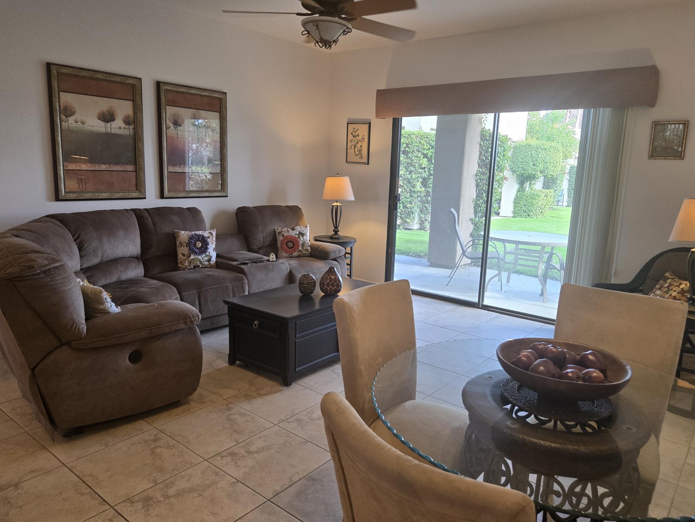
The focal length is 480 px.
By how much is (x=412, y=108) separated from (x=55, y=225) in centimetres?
361

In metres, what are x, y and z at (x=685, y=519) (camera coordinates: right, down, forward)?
(0.78, 0.59, 1.10)

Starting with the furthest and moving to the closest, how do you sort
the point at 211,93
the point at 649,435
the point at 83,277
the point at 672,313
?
the point at 211,93, the point at 83,277, the point at 672,313, the point at 649,435

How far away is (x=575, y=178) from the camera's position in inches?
173

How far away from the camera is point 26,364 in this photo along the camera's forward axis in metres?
2.33

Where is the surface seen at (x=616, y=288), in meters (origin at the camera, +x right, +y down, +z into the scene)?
(2.10, 0.22, 3.73)

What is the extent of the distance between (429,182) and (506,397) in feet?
13.7

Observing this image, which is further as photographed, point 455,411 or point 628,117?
point 628,117

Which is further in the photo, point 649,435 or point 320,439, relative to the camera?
point 320,439

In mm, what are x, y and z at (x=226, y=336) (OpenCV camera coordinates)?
(-1027, 640, 4111)

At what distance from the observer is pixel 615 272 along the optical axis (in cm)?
420

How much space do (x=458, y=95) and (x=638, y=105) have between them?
167 centimetres

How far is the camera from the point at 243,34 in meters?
5.08

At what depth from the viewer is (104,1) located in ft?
13.1

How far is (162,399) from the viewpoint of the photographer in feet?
9.03

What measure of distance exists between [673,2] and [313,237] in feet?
13.4

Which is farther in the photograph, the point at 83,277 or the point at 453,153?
the point at 453,153

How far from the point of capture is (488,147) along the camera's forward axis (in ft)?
16.3

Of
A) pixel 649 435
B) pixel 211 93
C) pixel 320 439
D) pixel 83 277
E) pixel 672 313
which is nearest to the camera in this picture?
pixel 649 435

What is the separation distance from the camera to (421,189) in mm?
5583

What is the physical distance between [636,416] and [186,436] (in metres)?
2.10

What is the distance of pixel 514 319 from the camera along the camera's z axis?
486cm

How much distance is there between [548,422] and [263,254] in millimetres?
4007
